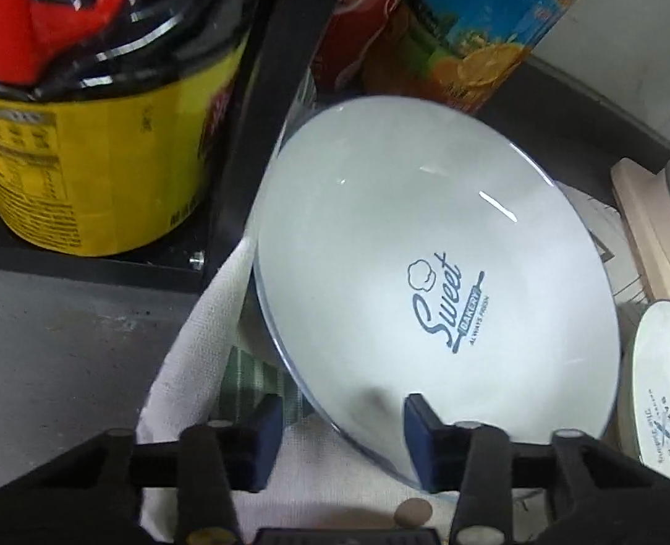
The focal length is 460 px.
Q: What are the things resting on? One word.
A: Cloth
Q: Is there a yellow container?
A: Yes, there is a yellow container at the upper left.
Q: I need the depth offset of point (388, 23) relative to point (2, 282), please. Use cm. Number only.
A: 8.1
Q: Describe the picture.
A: A black gripper is over a large white dish with printed lettering, near a yellow container, some cloth and colourful packaging.
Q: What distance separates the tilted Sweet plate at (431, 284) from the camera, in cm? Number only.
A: 22.8
